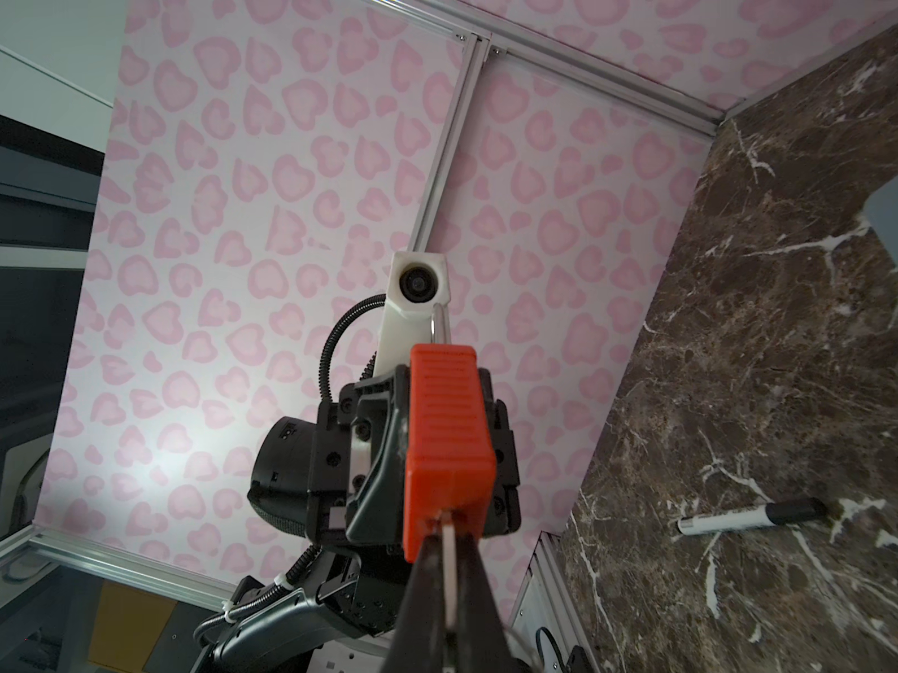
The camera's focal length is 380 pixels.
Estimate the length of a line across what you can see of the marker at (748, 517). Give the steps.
Physical size ≈ 13.4 cm
Opposite edges: (678, 528), (825, 506)
Size in the image = sqrt((825 - 678)^2 + (528 - 506)^2) = 149 px
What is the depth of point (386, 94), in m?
0.628
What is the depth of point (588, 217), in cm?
66.0
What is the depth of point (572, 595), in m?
0.574
